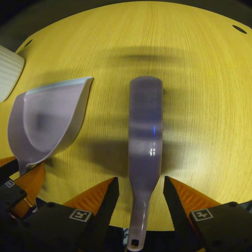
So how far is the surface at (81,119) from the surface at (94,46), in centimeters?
Roughly 16.5 cm in a straight line.
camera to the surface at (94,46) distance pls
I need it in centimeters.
The camera is 19.5 cm from the surface at (94,46).
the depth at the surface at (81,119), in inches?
Maybe 7.2 in.
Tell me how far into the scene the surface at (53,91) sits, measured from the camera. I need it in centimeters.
The depth is 21.0 cm.
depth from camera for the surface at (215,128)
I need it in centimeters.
Depth: 14.9 cm.
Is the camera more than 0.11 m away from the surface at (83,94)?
Yes
